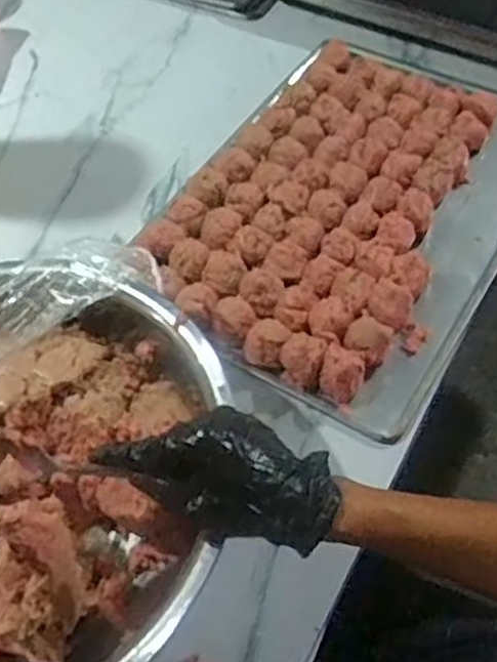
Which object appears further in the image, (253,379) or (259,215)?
(259,215)

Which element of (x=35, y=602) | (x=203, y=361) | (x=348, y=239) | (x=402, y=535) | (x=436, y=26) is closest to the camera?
(x=402, y=535)

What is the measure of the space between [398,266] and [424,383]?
11.1cm

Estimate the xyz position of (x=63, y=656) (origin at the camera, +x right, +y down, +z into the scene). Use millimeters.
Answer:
(-123, 216, 514)

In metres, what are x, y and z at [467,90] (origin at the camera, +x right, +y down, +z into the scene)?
(0.250, -0.274, 0.823)

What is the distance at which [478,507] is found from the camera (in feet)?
1.516

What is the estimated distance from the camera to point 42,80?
2.905 feet

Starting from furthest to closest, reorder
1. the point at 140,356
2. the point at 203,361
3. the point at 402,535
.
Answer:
the point at 140,356 → the point at 203,361 → the point at 402,535

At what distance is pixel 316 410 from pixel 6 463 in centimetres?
26.3

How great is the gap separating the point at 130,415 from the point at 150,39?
583 millimetres

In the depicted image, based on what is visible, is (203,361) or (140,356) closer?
(203,361)

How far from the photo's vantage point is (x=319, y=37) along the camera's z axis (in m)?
0.928

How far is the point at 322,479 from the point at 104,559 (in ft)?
0.709

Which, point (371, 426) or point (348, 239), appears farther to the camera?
point (348, 239)

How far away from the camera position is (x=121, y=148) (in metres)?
0.848

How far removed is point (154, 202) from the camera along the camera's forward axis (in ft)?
2.552

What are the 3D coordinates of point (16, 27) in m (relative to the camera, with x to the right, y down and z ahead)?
(-0.308, -0.404, 0.980)

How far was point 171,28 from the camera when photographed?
37.34 inches

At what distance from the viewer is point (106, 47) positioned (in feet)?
3.044

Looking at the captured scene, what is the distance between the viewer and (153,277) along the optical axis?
60.2 cm

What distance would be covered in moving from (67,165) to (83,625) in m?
0.488

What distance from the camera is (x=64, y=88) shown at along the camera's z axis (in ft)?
2.896

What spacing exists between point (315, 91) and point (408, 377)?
1.205 ft
